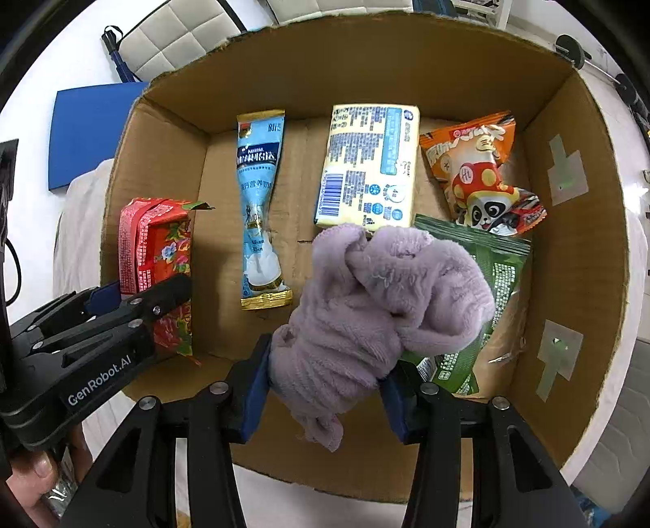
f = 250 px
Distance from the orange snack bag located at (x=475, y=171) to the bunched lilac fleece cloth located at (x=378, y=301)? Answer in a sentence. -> The Euclidean distance from the bunched lilac fleece cloth located at (x=378, y=301) to the orange snack bag located at (x=475, y=171) measures 11.7 centimeters.
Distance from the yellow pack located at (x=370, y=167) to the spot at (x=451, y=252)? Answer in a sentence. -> The Euclidean distance from the spot at (x=451, y=252) to the yellow pack located at (x=370, y=167) measures 9.4 centimeters.
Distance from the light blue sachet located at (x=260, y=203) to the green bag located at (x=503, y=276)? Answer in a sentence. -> The Euclidean distance from the green bag located at (x=503, y=276) to the light blue sachet located at (x=260, y=203) measures 18.1 centimeters.
